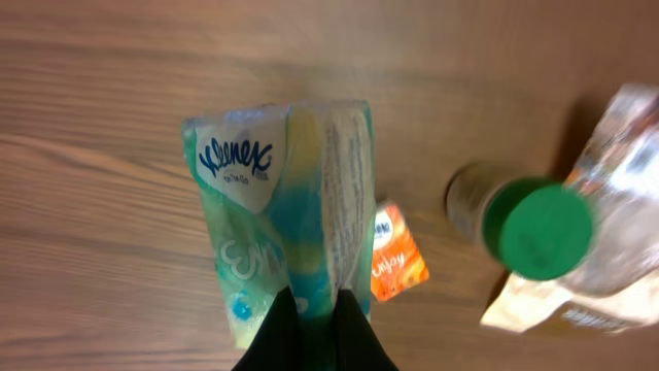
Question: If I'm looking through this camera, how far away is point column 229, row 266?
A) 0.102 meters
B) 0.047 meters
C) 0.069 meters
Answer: A

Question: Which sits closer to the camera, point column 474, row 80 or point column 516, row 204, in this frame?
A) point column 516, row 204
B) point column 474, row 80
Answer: A

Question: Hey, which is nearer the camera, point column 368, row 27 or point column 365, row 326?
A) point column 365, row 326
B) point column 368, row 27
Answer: A

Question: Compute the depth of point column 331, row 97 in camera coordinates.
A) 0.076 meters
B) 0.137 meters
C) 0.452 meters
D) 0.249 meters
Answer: D

